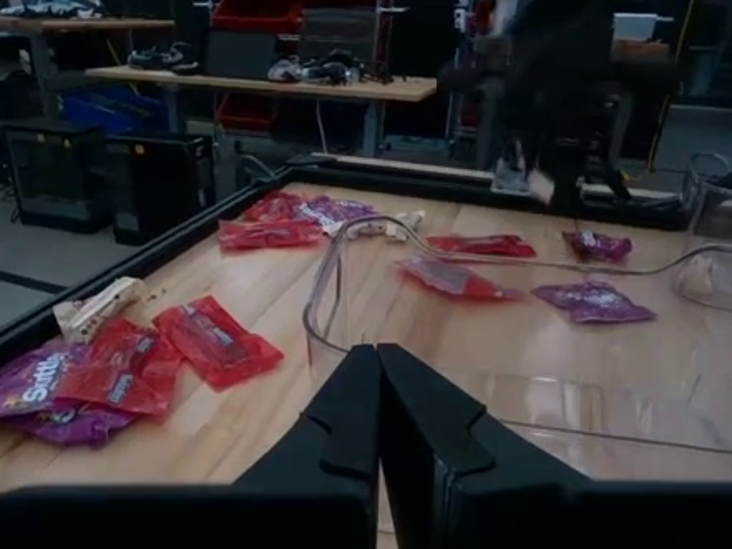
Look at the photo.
From the lens, the point at [643, 473] is about 310 millimeters away.
The distance of the point at [63, 378] from the point at [643, 473] is about 342 millimeters.
Between the point at [120, 481] and the point at [37, 188], the one lying at greater depth is the point at [37, 188].
The estimated depth of the point at [488, 327] from the camera is 442 millimeters.
Going straight from the point at [82, 130] to the point at [206, 138] covers 626 millimeters.
Measured from the camera, the closer of the point at [63, 378] and the point at [82, 130] is the point at [63, 378].
